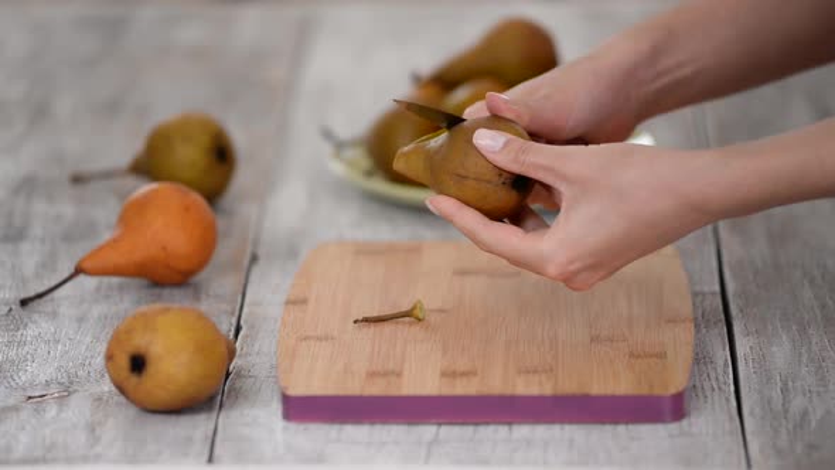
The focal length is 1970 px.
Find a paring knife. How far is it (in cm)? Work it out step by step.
Pixel: (432, 113)
Opposite edges: (395, 101), (462, 122)
Apparent size = √((462 − 395)² + (122 − 101)²) = 70 px
Real size ≈ 4.3 cm
Distance from the camera = focal length × real size ÷ apparent size = 1970 × 4.3 ÷ 70 = 121.0 cm
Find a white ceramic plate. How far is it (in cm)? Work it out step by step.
Pixel: (391, 190)
Opposite edges: (331, 170), (654, 142)
Apparent size = √((654 − 331)² + (170 − 142)²) = 324 px
Real size ≈ 24.7 cm
Distance from the camera = focal length × real size ÷ apparent size = 1970 × 24.7 ÷ 324 = 150.2 cm
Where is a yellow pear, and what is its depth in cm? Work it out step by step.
Pixel: (181, 156)
Opposite edges: (71, 176), (234, 149)
Apparent size = √((234 − 71)² + (176 − 149)²) = 165 px
Real size ≈ 12.3 cm
Distance from the camera = focal length × real size ÷ apparent size = 1970 × 12.3 ÷ 165 = 146.9 cm
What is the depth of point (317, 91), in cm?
171.8
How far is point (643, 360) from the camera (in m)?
1.198
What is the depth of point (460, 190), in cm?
121.1
